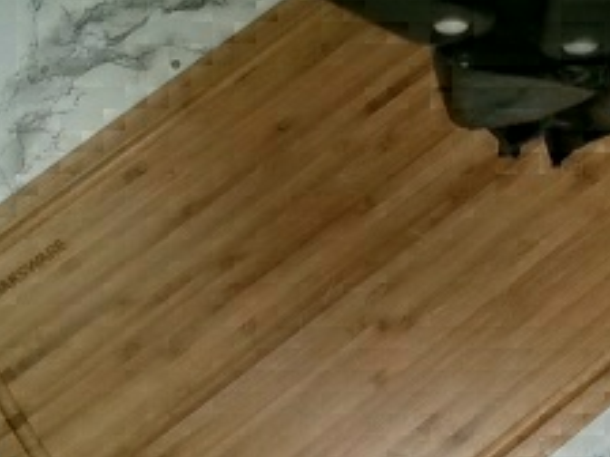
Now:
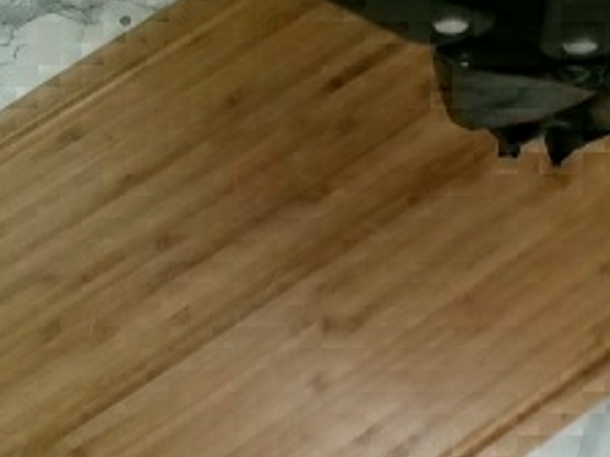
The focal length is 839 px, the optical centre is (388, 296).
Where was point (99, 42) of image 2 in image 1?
[153, 85]
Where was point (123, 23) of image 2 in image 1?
[174, 66]
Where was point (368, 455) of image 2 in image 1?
[432, 443]
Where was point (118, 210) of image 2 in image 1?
[183, 235]
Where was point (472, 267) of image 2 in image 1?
[513, 262]
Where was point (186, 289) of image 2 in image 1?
[251, 302]
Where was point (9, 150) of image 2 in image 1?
[80, 188]
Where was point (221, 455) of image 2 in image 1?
[295, 452]
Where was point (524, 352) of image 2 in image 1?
[568, 336]
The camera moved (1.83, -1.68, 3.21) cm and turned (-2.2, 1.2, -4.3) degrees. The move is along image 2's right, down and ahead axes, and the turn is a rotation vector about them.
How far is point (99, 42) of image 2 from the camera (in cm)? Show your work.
In image 1: (153, 85)
Lens distortion: small
Corrected for the turn = (153, 85) rotated by (2.2, -1.2, 4.3) degrees = (149, 31)
Disparity in x = 149 − 99 = 50 px
Pixels from centre = 149 − 388 = -239 px
Depth = (focal length × move right − pixels from centre × move ahead) ÷ disparity = (839 × 1.83 − (-239) × 3.21) ÷ 50 = (1535.37 − (-767.19)) ÷ 50 = 2302.56 ÷ 50 = 46.1 cm
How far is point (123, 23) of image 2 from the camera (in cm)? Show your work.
In image 1: (174, 66)
Lens distortion: small
Corrected for the turn = (174, 66) rotated by (2.2, -1.2, 4.3) degrees = (172, 13)
Disparity in x = 172 − 123 = 49 px
Pixels from centre = 172 − 388 = -216 px
Depth = (focal length × move right − pixels from centre × move ahead) ÷ disparity = (839 × 1.83 − (-216) × 3.21) ÷ 49 = (1535.37 − (-693.36)) ÷ 49 = 2228.73 ÷ 49 = 45.5 cm
